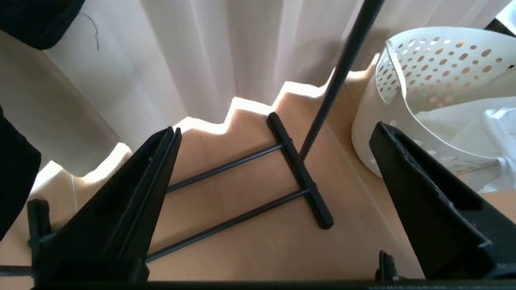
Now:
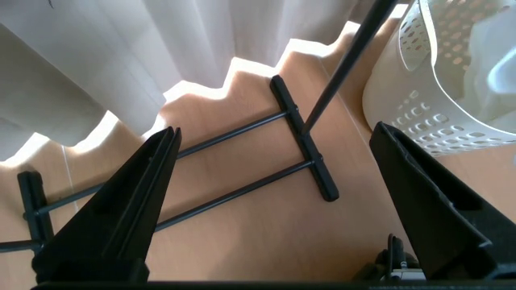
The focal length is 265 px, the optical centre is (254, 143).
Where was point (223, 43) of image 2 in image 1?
[225, 83]
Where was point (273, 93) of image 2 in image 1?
[270, 128]
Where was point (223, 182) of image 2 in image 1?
[223, 210]
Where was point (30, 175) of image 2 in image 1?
[39, 203]
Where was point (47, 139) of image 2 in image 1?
[60, 169]
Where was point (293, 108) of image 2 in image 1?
[288, 141]
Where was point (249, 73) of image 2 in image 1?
[248, 111]
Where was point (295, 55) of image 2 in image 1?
[289, 95]
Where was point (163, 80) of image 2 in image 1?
[170, 115]
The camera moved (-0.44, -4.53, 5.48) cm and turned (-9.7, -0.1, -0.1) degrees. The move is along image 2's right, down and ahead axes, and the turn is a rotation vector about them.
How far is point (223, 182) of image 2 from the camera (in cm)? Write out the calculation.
Match in image 1: (223, 210)
Lens distortion: small
Without the rotation = (223, 210) rotated by (9.7, 0.1, 0.1) degrees = (224, 164)
Shift in y = 164 − 182 = -18 px
Pixels from centre = 164 − 143 = 21 px
Depth = (focal length × move down − pixels from centre × move ahead) ÷ shift = (265 × (-4.53) − 21 × 5.48) ÷ (-18) = (-1200.45 − 115.08) ÷ (-18) = -1315.53 ÷ (-18) = 73.1 cm
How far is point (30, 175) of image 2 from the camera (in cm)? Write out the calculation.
Match in image 1: (39, 203)
Lens distortion: small
Without the rotation = (39, 203) rotated by (9.7, 0.1, 0.1) degrees = (45, 157)
Shift in y = 157 − 175 = -18 px
Pixels from centre = 157 − 143 = 14 px
Depth = (focal length × move down − pixels from centre × move ahead) ÷ shift = (265 × (-4.53) − 14 × 5.48) ÷ (-18) = (-1200.45 − 76.72) ÷ (-18) = -1277.17 ÷ (-18) = 71.0 cm
